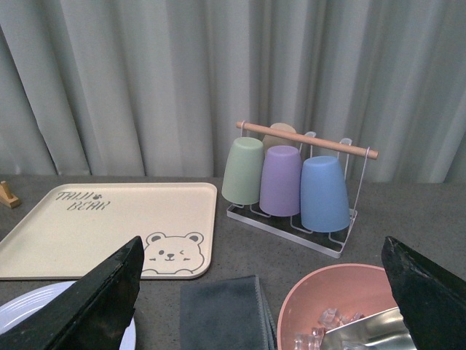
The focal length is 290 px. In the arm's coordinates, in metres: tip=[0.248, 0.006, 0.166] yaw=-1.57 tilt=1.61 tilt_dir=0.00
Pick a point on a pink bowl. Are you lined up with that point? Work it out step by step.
Pink bowl: at (335, 310)
Going straight down, the gripper lands: below the image
Error right in the image ≈ 0.109 m
Error up in the image ≈ 0.160 m
Image right, in the arm's axes = (cos(yaw), sin(yaw)) = (cos(-1.57), sin(-1.57)) = (0.001, -1.000)
Image up, in the arm's axes = (-sin(yaw), cos(yaw)) = (1.000, 0.001)
Move = error right · image right + error up · image up = 0.109 · (0.001, -1.000) + 0.160 · (1.000, 0.001) = (0.160, -0.109) m
Goal = tip + move = (0.248, 0.006) + (0.160, -0.109) = (0.408, -0.103) m
Length of the move = √(0.160² + (-0.109)²) = 0.194 m
Lined up (within 0.02 m)? 0.194 ≥ 0.02, so no
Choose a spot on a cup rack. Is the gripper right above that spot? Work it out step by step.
Cup rack: at (304, 138)
Going straight down, the gripper lands: below the image
Error right in the image ≈ 0.109 m
Error up in the image ≈ 0.392 m
Image right, in the arm's axes = (cos(yaw), sin(yaw)) = (cos(-1.57), sin(-1.57)) = (0.001, -1.000)
Image up, in the arm's axes = (-sin(yaw), cos(yaw)) = (1.000, 0.001)
Move = error right · image right + error up · image up = 0.109 · (0.001, -1.000) + 0.392 · (1.000, 0.001) = (0.392, -0.109) m
Goal = tip + move = (0.248, 0.006) + (0.392, -0.109) = (0.640, -0.103) m
Length of the move = √(0.392² + (-0.109)²) = 0.407 m
Lined up (within 0.02 m)? 0.407 ≥ 0.02, so no
